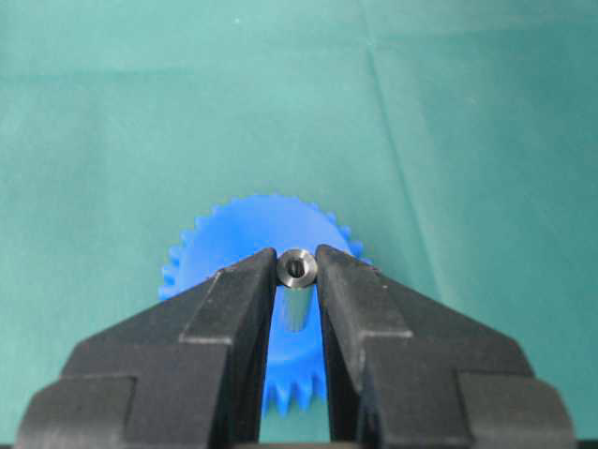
Input: quick q: point (43, 103) under 730mm from the cam?
Output: yes
Input: Guess how far point (287, 14) is from the lens. Use millimetres. Just the number.
Output: 328
Input: Tell me the distance from the viewpoint to point (150, 281). Use millimetres. Just the number.
Output: 262
Input: At what distance from the camera does point (472, 224) appear (millimetres)? Just the number.
Output: 278
Input: Between point (492, 286) and point (441, 40), what's closest to the camera?
Output: point (492, 286)
Input: How distant is point (150, 281) from point (472, 224) (millimetres)? Just the number.
Output: 146
Input: Depth to point (324, 108), please. Use millimetres. Just the number.
Output: 299
